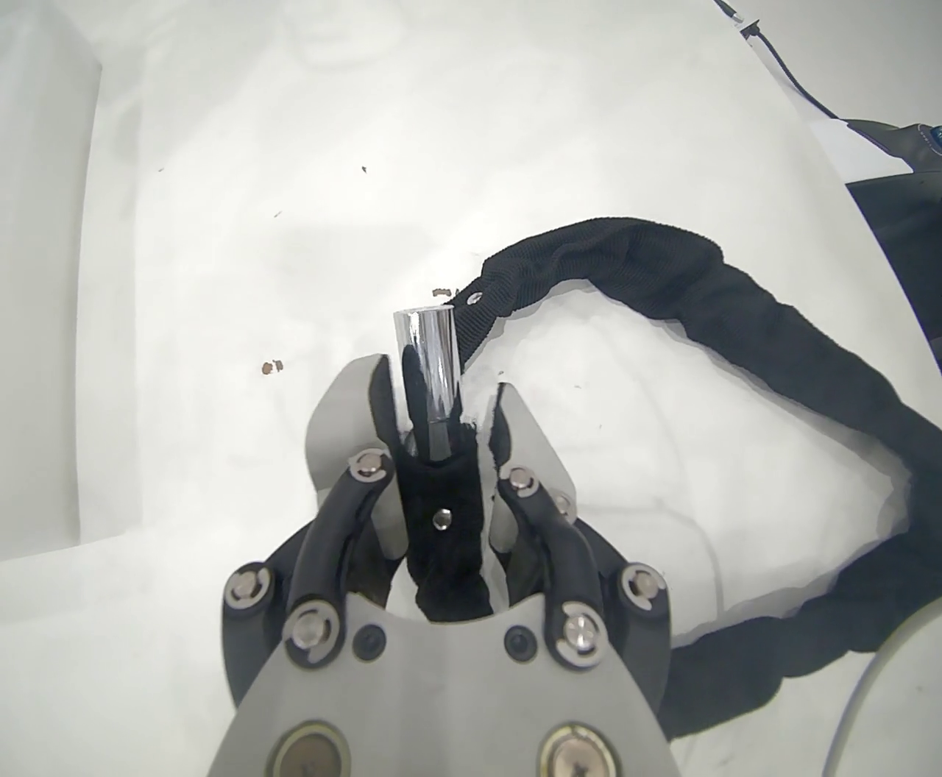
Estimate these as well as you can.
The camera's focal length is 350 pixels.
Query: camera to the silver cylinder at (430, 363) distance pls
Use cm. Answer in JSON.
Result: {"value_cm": 11.2}
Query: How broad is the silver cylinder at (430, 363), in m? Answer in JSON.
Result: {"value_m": 0.018}
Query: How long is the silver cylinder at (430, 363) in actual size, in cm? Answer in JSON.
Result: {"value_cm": 4.8}
